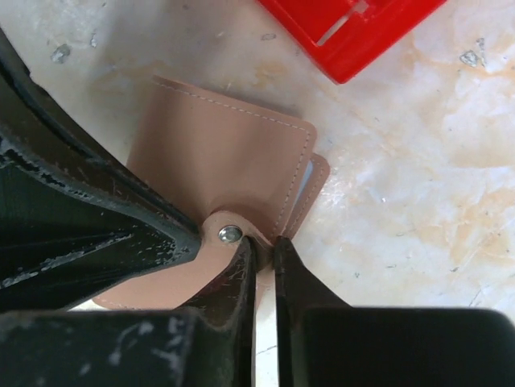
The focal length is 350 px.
How far are the fingers' ends from the red plastic bin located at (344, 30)? Report lengths in cm. Format: JSON Answer: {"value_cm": 8.6}
